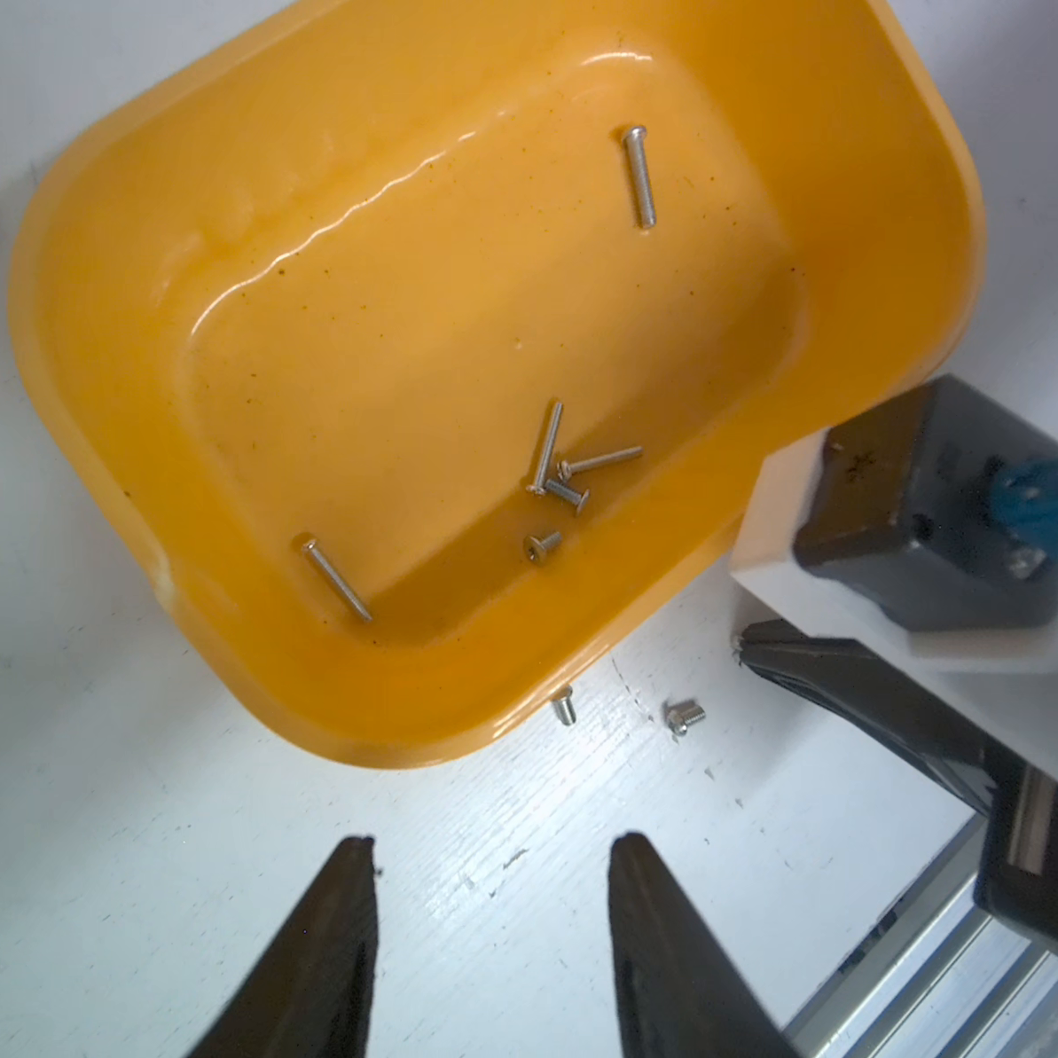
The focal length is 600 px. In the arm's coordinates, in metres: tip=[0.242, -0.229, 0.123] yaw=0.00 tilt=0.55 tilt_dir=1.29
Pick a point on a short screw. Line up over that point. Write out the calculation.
Short screw: pixel (540, 544)
Spot straight below the gripper: (465, 762)
Gap right in the picture ≈ 0.033 m
Gap up in the picture ≈ 0.050 m
Picture right, in the arm's axes = (cos(yaw), sin(yaw)) = (cos(0.00), sin(0.00)) = (1.000, 0.000)
Picture up, in the arm's axes = (-sin(yaw), cos(yaw)) = (0.000, 1.000)
Move = gap right × picture right + gap up × picture up = 0.033 × (1.000, 0.000) + 0.050 × (0.000, 1.000) = (0.033, 0.050) m
Target = tip + move = (0.242, -0.229) + (0.033, 0.050) = (0.275, -0.179) m
Length of the move = √(0.033² + 0.050²) = 0.060 m
Lined up to begin with (within 0.02 m)? 0.060 ≥ 0.02, so no
